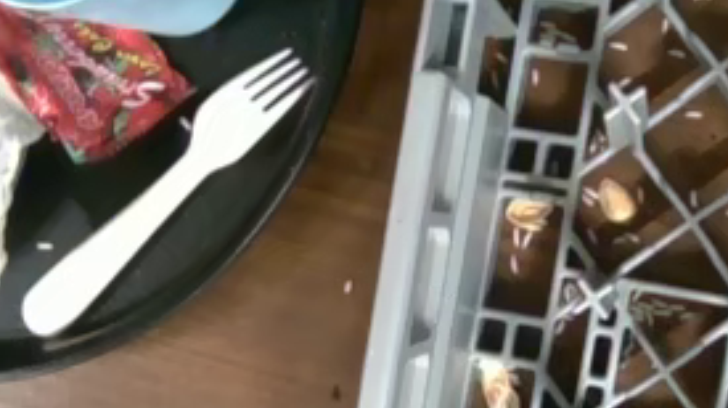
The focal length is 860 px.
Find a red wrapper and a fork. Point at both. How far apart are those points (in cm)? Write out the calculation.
Red wrapper: at (101, 88), depth: about 34.0 cm
Fork: at (242, 109), depth: about 34.1 cm
Offset in the image plane: about 5.6 cm
Depth offset = 34.1 - 34.0 = 0.1 cm
Distance = sqrt(offset in the image plane^2 + depth offset^2) = sqrt(5.6^2 + 0.1^2) = 5.6 cm
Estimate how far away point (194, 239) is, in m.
0.352
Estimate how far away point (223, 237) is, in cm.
34.7
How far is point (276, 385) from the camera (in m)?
0.352
